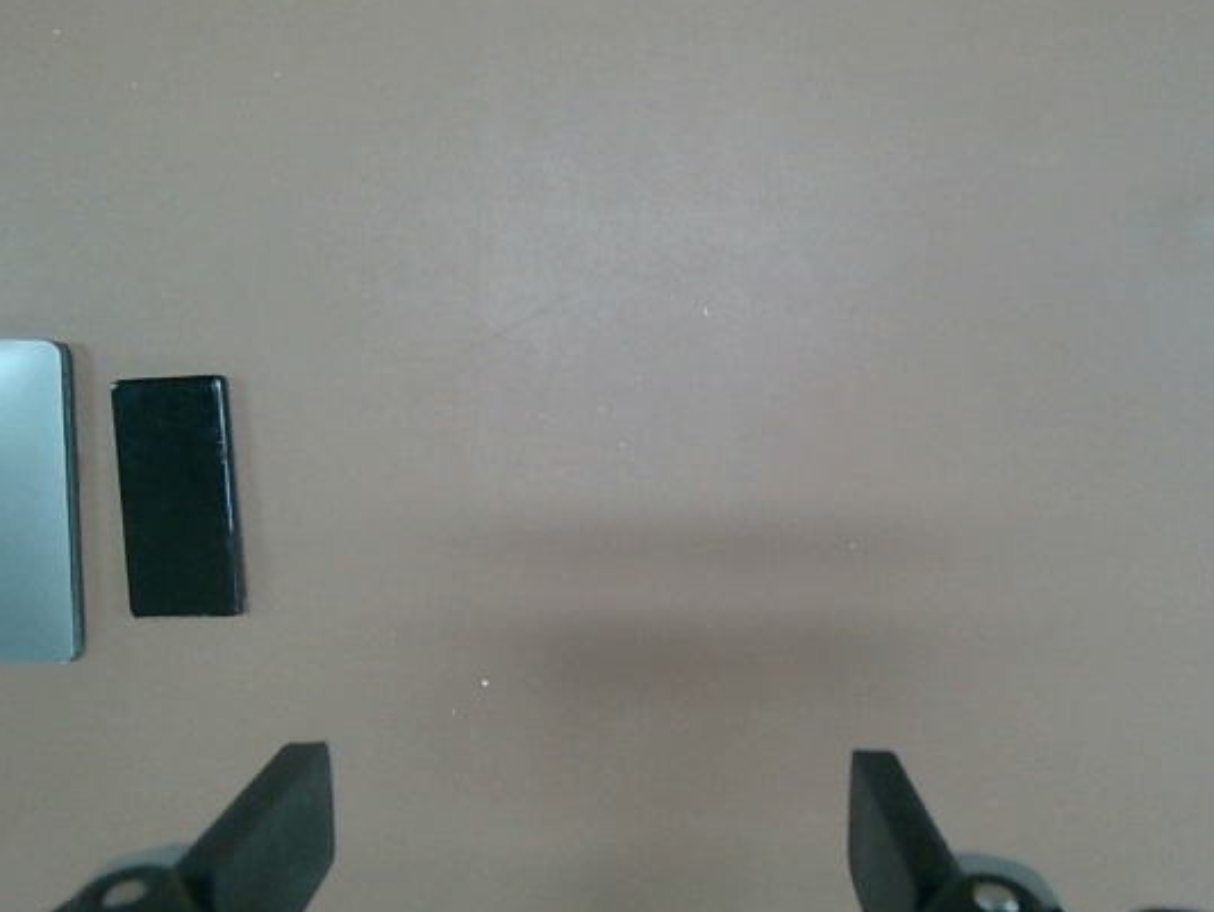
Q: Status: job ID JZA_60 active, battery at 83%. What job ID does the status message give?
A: The job ID is JZA_60.
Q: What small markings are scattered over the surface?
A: Tiny white specks
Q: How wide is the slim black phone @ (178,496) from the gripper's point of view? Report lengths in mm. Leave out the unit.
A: 77
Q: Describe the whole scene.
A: The view looks down on a mostly empty brownish-grey surface. On the left are a glossy black slab that looks like a phone and a silvery object with rounded corners that is cut off by the edge of the photo. Two dark gripper fingers reach in from the bottom, one on each side.
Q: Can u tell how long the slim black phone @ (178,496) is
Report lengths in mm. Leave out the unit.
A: 154
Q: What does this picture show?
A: A black rectangular object that looks like a phone lies beside a partly visible silver object on a plain brownish-grey surface, with two dark gripper fingers at the bottom.
